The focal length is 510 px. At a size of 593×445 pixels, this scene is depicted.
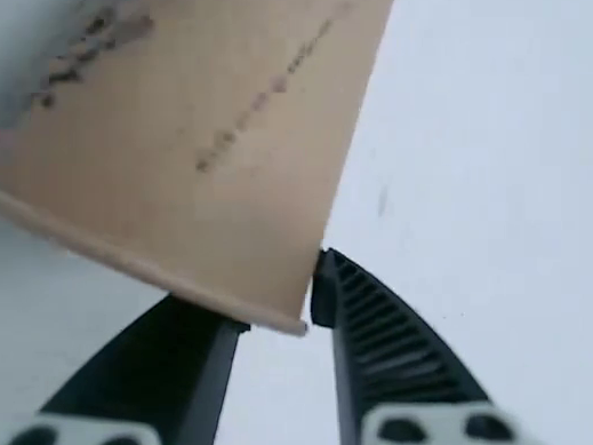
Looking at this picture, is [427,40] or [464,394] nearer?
[464,394]

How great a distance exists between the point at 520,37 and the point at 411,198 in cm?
7.4

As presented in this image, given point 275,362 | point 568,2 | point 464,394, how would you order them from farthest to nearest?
point 568,2 > point 275,362 > point 464,394

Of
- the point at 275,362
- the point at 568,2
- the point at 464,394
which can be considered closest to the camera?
the point at 464,394

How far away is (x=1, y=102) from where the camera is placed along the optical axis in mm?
125

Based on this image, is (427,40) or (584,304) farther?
(584,304)

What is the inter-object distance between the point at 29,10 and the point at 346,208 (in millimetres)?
104

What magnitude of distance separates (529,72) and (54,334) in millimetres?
182

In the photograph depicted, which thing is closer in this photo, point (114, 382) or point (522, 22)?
point (114, 382)

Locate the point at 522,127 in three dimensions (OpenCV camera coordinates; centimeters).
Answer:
(8.5, -3.6, 19.3)

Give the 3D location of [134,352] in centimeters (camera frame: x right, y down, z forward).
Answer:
(-2.9, 2.3, 9.4)

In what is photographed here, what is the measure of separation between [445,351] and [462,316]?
4.20 inches

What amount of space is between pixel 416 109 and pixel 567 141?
72mm

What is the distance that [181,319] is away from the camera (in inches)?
4.10

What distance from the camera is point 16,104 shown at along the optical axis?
0.13 meters

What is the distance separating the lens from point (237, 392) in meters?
0.16

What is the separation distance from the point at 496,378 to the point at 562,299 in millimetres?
43

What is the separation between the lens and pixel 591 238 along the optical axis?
8.46 inches

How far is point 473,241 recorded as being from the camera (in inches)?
7.52

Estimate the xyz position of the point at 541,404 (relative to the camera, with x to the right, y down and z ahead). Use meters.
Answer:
(0.100, 0.074, 0.215)

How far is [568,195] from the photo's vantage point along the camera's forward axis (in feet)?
0.68

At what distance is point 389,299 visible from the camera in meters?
0.11

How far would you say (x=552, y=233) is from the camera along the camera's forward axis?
20.6 centimetres
